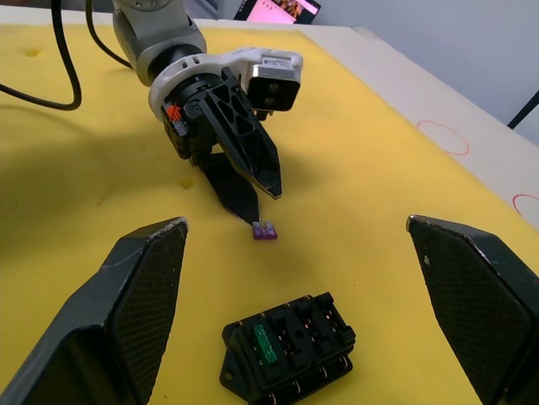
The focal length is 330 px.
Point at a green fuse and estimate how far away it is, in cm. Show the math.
Pixel: (264, 346)
Edges: (255, 326), (272, 362)
Size in pixels = √((272 - 255)² + (362 - 326)²) = 40 px
Real size ≈ 2.0 cm
Distance from the camera = focal length · real size / size in pixels = 330 · 2.0 / 40 = 16.5 cm
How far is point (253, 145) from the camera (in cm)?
20.2
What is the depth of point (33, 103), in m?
0.286
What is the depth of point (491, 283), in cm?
6.7
